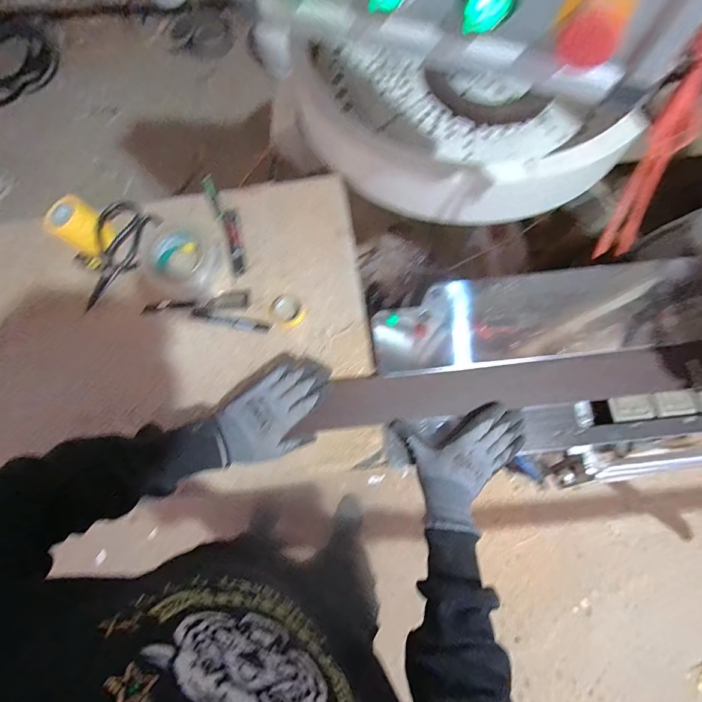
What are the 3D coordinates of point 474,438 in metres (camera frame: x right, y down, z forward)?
(0.167, 0.118, 0.500)

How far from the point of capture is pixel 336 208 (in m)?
0.648

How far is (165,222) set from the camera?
23.17 inches

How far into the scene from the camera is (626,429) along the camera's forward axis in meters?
0.551

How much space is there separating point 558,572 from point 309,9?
1734 mm

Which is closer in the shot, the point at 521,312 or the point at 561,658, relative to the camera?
the point at 521,312

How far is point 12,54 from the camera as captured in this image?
1.683 meters

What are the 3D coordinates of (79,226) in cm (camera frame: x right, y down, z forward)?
(-44.2, -20.3, 60.1)

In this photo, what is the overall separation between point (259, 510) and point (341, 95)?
1356 millimetres

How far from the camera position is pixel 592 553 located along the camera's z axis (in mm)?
1371

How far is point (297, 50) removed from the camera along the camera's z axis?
63.8 centimetres

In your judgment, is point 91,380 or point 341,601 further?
point 341,601

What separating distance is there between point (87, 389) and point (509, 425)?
25.18 inches

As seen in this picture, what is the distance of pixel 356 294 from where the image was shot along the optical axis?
23.63 inches

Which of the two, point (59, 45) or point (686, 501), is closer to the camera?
point (686, 501)

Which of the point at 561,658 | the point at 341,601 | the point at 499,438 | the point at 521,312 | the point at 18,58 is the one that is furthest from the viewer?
the point at 18,58

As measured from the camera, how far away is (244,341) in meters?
0.588

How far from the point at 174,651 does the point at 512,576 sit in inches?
57.42

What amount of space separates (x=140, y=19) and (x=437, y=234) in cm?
170.9

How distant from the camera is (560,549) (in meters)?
1.378

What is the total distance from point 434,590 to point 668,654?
157.6cm

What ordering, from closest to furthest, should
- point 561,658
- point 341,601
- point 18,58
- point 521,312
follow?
point 521,312 < point 341,601 < point 561,658 < point 18,58

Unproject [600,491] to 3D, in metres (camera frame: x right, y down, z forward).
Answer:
(0.901, 0.507, 1.334)
